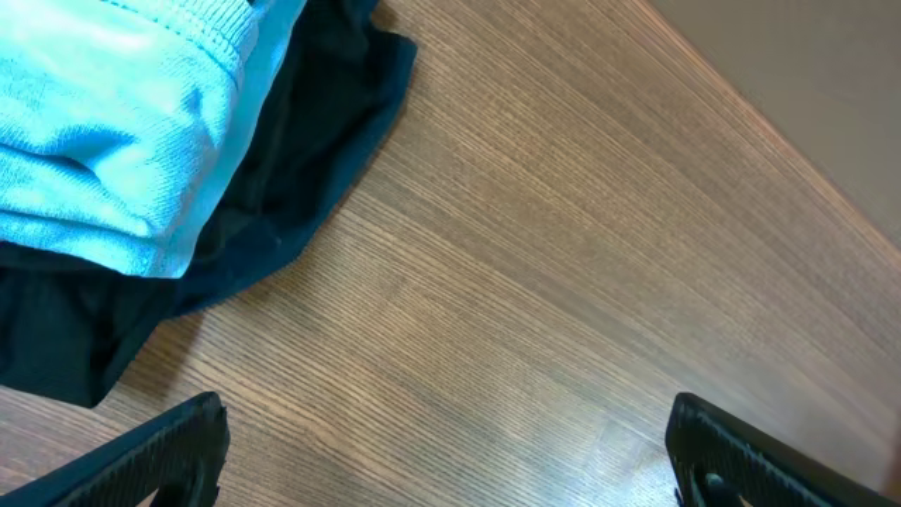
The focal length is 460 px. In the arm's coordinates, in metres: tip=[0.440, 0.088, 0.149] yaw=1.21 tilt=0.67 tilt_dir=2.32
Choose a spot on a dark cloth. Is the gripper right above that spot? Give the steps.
Dark cloth: at (82, 311)
Spot straight below the gripper: (349, 353)
Error right in the picture: about -0.103 m
Error up in the picture: about 0.021 m
Picture right, in the arm's axes = (cos(yaw), sin(yaw)) = (cos(1.21), sin(1.21)) = (0.353, 0.936)
Picture up, in the arm's axes = (-sin(yaw), cos(yaw)) = (-0.936, 0.353)
Move = error right * picture right + error up * picture up = -0.103 * (0.353, 0.936) + 0.021 * (-0.936, 0.353) = (-0.056, -0.089) m
Goal = tip + move = (0.440, 0.088) + (-0.056, -0.089) = (0.384, -0.001) m
Distance to move = sqrt((-0.056)^2 + (-0.089)^2) = 0.105 m
Lined up (within 0.02 m)? 0.105 >= 0.02, so no
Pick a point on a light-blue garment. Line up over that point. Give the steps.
Light-blue garment: at (135, 76)
Spot straight below the gripper: (349, 353)
Error right in the picture: about -0.069 m
Error up in the picture: about 0.076 m
Picture right, in the arm's axes = (cos(yaw), sin(yaw)) = (cos(1.21), sin(1.21)) = (0.353, 0.936)
Picture up, in the arm's axes = (-sin(yaw), cos(yaw)) = (-0.936, 0.353)
Move = error right * picture right + error up * picture up = -0.069 * (0.353, 0.936) + 0.076 * (-0.936, 0.353) = (-0.095, -0.038) m
Goal = tip + move = (0.440, 0.088) + (-0.095, -0.038) = (0.345, 0.050) m
Distance to move = sqrt((-0.095)^2 + (-0.038)^2) = 0.102 m
Lined up before the move (within 0.02 m)? 0.102 >= 0.02, so no
